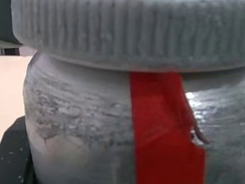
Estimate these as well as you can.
Q: How much distance separates the camera from the red strip located at <166, 180>?
a) 2.2 inches
b) 0.9 inches
c) 3.5 inches
d) 1.4 inches
A: a)
Q: Please tell me the depth of the surface at <54, 163> as seen from the camera.
a) 2.4 inches
b) 3.7 inches
A: a)
Q: More than 4 inches between the camera and the surface at <63, 181>?
a) Yes
b) No
A: b)
Q: Where along the depth axis is the surface at <37, 101>, counting from the camera?
a) 0.7 inches
b) 1.3 inches
c) 2.4 inches
A: c)
Q: So how far away from us is the surface at <144, 124> in this picture?
a) 1.6 inches
b) 2.2 inches
A: b)
Q: Tell me how far into the scene the surface at <237, 170> sits, measured from the camera.
a) 2.3 inches
b) 3.5 inches
A: a)
Q: What distance separates the surface at <105, 54> from the camera?
a) 2.1 inches
b) 3.5 inches
A: a)
